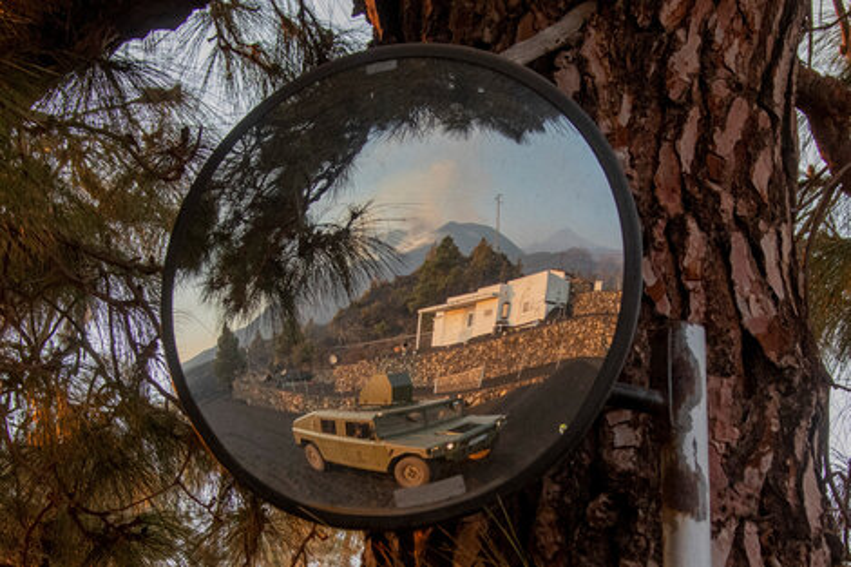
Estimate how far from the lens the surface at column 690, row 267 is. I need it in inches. 59.8 inches
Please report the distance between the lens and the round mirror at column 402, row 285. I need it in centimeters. 144.3 centimeters
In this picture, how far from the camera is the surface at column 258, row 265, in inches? 62.1 inches
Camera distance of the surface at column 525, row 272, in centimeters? 140.0 centimeters
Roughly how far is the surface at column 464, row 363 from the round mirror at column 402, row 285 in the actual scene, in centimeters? 12.7 centimeters
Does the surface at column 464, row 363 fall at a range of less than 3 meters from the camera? Yes
